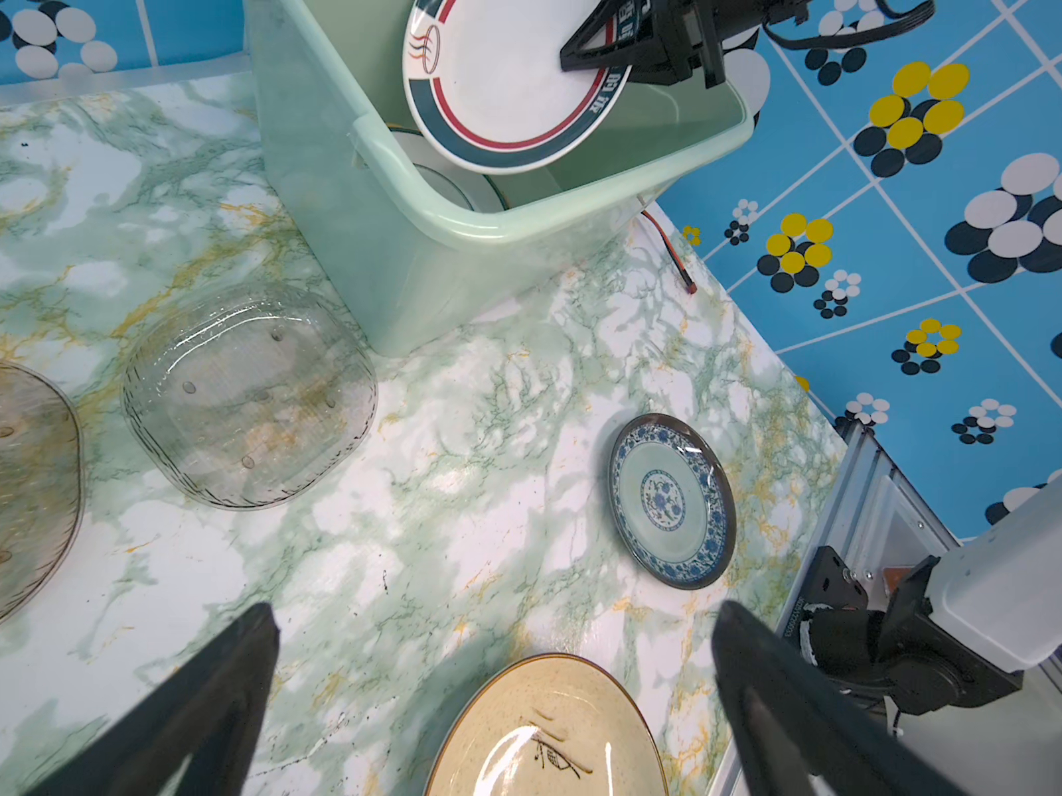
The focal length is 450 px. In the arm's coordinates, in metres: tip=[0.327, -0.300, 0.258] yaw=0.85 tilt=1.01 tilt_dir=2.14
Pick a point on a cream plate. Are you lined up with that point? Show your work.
Cream plate: pixel (551, 731)
Going straight down, the gripper lands at: (335, 625)
Offset right in the picture ≈ 0.155 m
Offset up in the picture ≈ -0.063 m
Picture right, in the arm's axes = (cos(yaw), sin(yaw)) = (cos(0.85), sin(0.85)) = (0.660, 0.751)
Picture up, in the arm's axes = (-sin(yaw), cos(yaw)) = (-0.751, 0.660)
Move = offset right * picture right + offset up * picture up = 0.155 * (0.660, 0.751) + (-0.063) * (-0.751, 0.660) = (0.150, 0.075) m
New position = tip + move = (0.327, -0.300) + (0.150, 0.075) = (0.477, -0.225) m
Length of the move = sqrt(0.150^2 + 0.075^2) = 0.168 m
Lined up (within 0.02 m)? 0.168 >= 0.02, so no
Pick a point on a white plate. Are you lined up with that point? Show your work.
White plate: pixel (502, 111)
Going straight down, the gripper lands at: (335, 625)
Offset right in the picture ≈ 0.055 m
Offset up in the picture ≈ 0.324 m
Picture right, in the arm's axes = (cos(yaw), sin(yaw)) = (cos(0.85), sin(0.85)) = (0.660, 0.751)
Picture up, in the arm's axes = (-sin(yaw), cos(yaw)) = (-0.751, 0.660)
Move = offset right * picture right + offset up * picture up = 0.055 * (0.660, 0.751) + 0.324 * (-0.751, 0.660) = (-0.207, 0.255) m
New position = tip + move = (0.327, -0.300) + (-0.207, 0.255) = (0.120, -0.045) m
Length of the move = sqrt((-0.207)^2 + 0.255^2) = 0.328 m
Lined up (within 0.02 m)? 0.328 >= 0.02, so no
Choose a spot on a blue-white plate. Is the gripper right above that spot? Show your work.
Blue-white plate: pixel (666, 479)
Going straight down, the gripper lands at: (335, 625)
Offset right in the picture ≈ 0.303 m
Offset up in the picture ≈ 0.121 m
Picture right, in the arm's axes = (cos(yaw), sin(yaw)) = (cos(0.85), sin(0.85)) = (0.660, 0.751)
Picture up, in the arm's axes = (-sin(yaw), cos(yaw)) = (-0.751, 0.660)
Move = offset right * picture right + offset up * picture up = 0.303 * (0.660, 0.751) + 0.121 * (-0.751, 0.660) = (0.109, 0.307) m
New position = tip + move = (0.327, -0.300) + (0.109, 0.307) = (0.436, 0.007) m
Length of the move = sqrt(0.109^2 + 0.307^2) = 0.326 m
Lined up (within 0.02 m)? 0.326 >= 0.02, so no
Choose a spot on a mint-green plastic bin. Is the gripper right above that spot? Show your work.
Mint-green plastic bin: pixel (423, 261)
Going straight down, the gripper lands at: (335, 625)
Offset right in the picture ≈ 0.001 m
Offset up in the picture ≈ 0.165 m
Picture right, in the arm's axes = (cos(yaw), sin(yaw)) = (cos(0.85), sin(0.85)) = (0.660, 0.751)
Picture up, in the arm's axes = (-sin(yaw), cos(yaw)) = (-0.751, 0.660)
Move = offset right * picture right + offset up * picture up = 0.001 * (0.660, 0.751) + 0.165 * (-0.751, 0.660) = (-0.123, 0.110) m
New position = tip + move = (0.327, -0.300) + (-0.123, 0.110) = (0.204, -0.190) m
Length of the move = sqrt((-0.123)^2 + 0.110^2) = 0.165 m
Lined up (within 0.02 m)? 0.165 >= 0.02, so no
